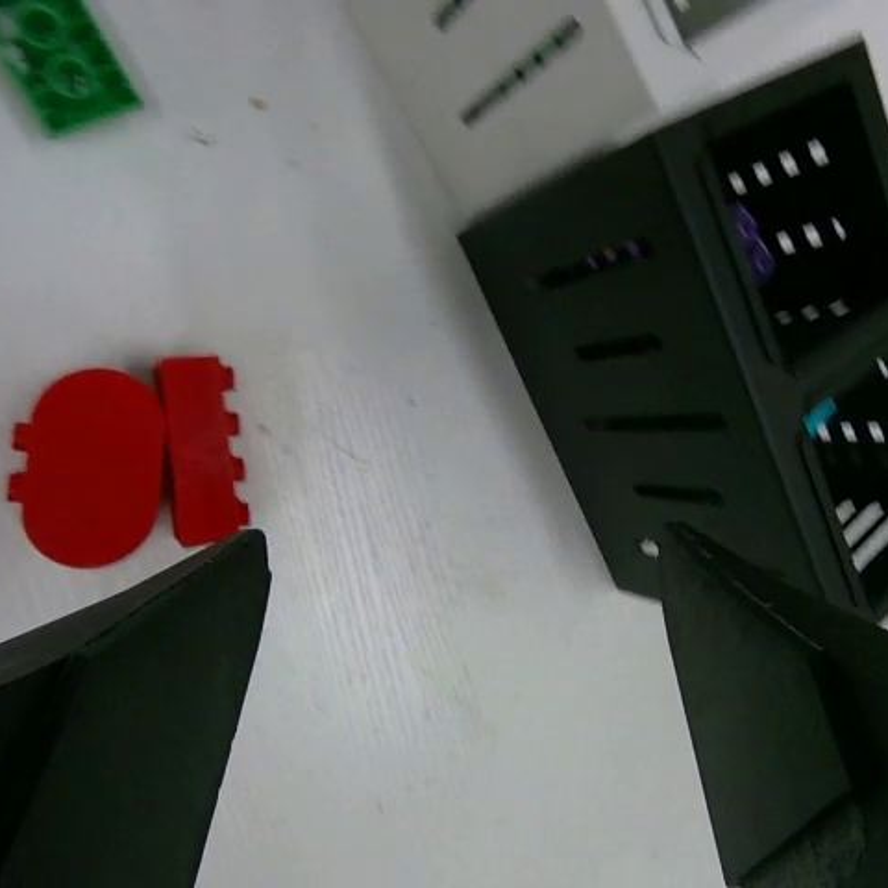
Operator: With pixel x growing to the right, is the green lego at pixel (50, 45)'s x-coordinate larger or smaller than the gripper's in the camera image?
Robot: Smaller
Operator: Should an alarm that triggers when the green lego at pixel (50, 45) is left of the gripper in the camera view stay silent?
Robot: No
